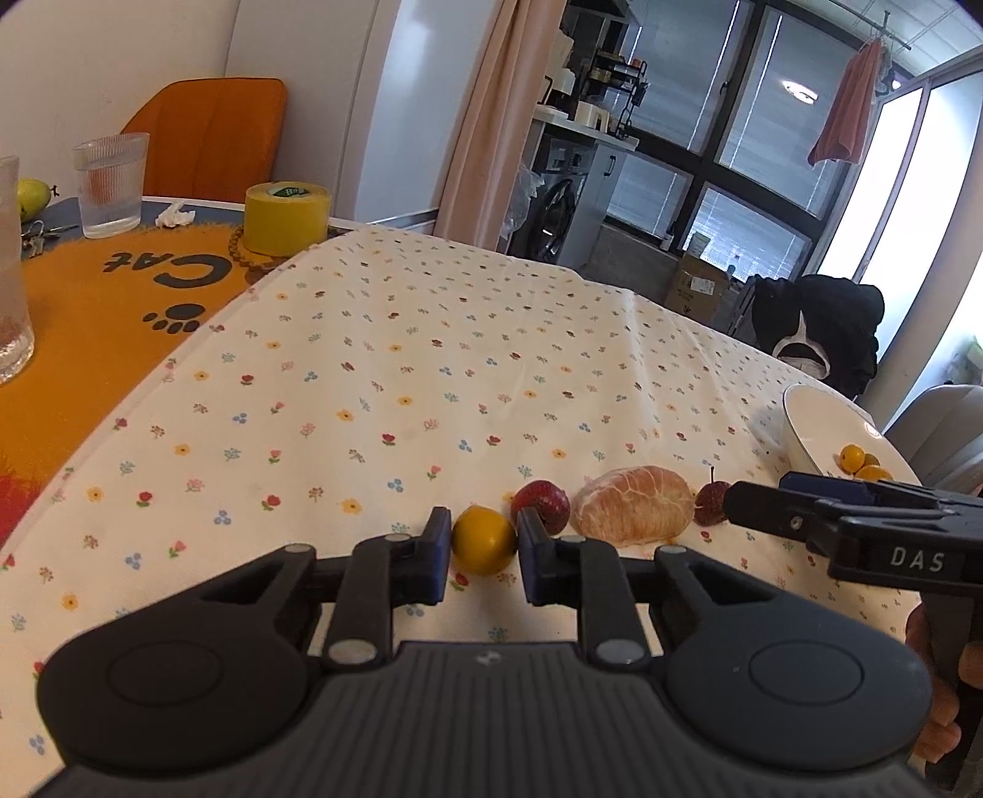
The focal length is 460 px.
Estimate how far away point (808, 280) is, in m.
1.02
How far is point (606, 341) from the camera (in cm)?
35.5
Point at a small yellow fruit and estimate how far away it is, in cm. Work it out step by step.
Pixel: (483, 538)
Endpoints: (472, 574), (493, 511)
Size in pixels = √((493 - 472)² + (574 - 511)²) = 66 px
Actual size ≈ 2.1 cm
Distance from the camera = focal length × actual size / size in pixels = 460 × 2.1 / 66 = 14.6 cm
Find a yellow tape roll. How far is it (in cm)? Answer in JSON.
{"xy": [288, 214], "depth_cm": 33.1}
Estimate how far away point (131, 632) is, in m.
0.05
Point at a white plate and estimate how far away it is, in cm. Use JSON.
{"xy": [824, 422], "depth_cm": 33.3}
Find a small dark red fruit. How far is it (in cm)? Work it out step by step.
Pixel: (540, 494)
Endpoints: (514, 497), (570, 514)
Size in pixels = √((570 - 514)² + (514 - 497)²) = 59 px
Actual size ≈ 2.5 cm
Distance from the camera = focal length × actual size / size in pixels = 460 × 2.5 / 59 = 19.5 cm
